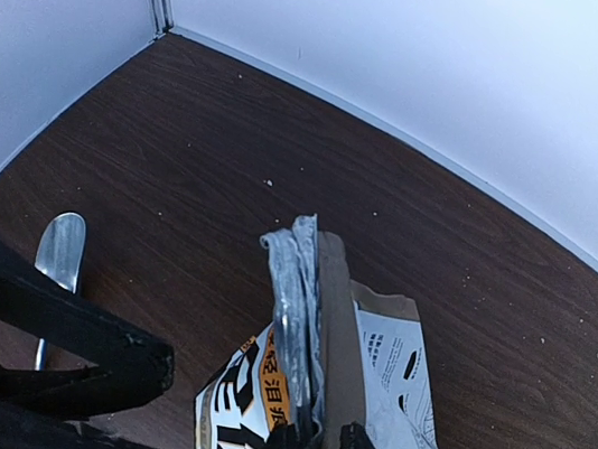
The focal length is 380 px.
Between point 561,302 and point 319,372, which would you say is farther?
point 561,302

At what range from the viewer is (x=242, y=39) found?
1.976 feet

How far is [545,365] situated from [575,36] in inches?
15.84

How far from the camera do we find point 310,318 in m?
0.105

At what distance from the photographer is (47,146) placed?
0.488 m

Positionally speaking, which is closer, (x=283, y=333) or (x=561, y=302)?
(x=283, y=333)

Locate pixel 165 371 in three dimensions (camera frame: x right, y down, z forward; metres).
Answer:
(-0.035, 0.038, 0.089)

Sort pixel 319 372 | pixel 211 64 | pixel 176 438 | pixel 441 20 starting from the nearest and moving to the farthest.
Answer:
pixel 319 372
pixel 176 438
pixel 441 20
pixel 211 64

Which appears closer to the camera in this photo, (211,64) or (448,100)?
(448,100)

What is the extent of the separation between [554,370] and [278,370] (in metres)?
0.438

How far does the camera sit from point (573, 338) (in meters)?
0.413

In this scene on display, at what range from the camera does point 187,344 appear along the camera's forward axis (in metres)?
0.378

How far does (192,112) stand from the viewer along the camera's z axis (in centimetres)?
53.6

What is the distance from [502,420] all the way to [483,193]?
0.319 meters

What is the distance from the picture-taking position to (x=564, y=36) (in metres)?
0.317

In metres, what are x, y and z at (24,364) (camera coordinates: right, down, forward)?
(-0.322, 0.159, 0.341)

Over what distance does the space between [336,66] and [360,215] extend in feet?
0.790

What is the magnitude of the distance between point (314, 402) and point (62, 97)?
2.176ft

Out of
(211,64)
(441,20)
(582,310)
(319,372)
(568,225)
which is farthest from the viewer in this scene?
(211,64)

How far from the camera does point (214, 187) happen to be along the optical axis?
1.556 feet

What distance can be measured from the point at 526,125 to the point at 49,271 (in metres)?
0.604

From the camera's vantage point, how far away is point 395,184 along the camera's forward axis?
0.503m

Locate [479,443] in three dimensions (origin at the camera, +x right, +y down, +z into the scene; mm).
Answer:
(203, 247, 345)
